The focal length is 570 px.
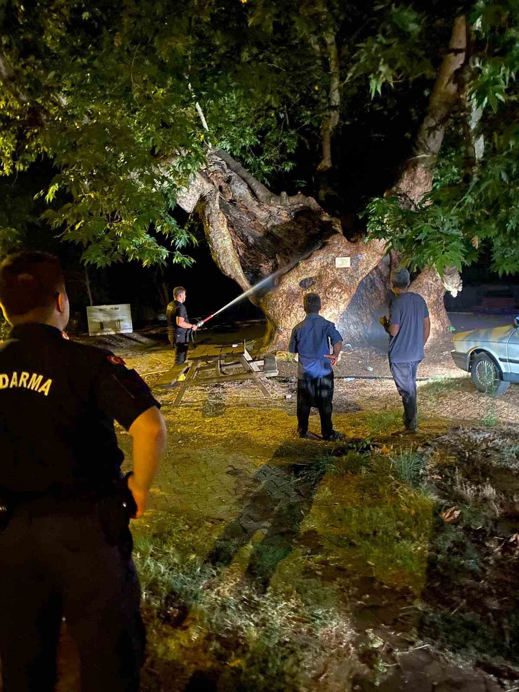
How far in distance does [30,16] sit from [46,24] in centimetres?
26

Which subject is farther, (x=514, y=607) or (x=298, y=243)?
(x=298, y=243)

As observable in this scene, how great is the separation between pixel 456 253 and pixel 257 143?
7700mm

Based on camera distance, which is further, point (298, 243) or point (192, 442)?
point (298, 243)

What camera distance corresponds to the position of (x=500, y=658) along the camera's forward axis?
289 centimetres

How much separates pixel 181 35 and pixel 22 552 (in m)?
7.47

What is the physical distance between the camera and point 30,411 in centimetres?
203

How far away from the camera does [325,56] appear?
1066 cm

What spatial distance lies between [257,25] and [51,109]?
362 cm

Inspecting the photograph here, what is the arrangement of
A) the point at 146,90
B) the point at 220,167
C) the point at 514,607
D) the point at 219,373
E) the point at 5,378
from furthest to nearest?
the point at 220,167 > the point at 219,373 > the point at 146,90 > the point at 514,607 > the point at 5,378

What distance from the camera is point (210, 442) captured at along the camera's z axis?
6.90 meters

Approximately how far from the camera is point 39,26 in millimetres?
8438

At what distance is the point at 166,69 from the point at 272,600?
7492 mm

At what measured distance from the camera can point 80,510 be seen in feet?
6.63

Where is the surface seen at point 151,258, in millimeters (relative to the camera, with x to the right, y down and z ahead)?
(-2091, -1688, 11039)

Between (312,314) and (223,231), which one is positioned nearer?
(312,314)

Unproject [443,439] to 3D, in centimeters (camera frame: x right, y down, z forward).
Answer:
(195, 100, 607)

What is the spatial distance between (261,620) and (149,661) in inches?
25.4

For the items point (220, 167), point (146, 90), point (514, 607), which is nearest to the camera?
point (514, 607)

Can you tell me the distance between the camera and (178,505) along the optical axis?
5027 millimetres

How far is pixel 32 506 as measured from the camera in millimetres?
2027

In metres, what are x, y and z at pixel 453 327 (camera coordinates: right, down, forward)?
(5.77, -0.56, 16.95)

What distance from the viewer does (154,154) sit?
1072 centimetres
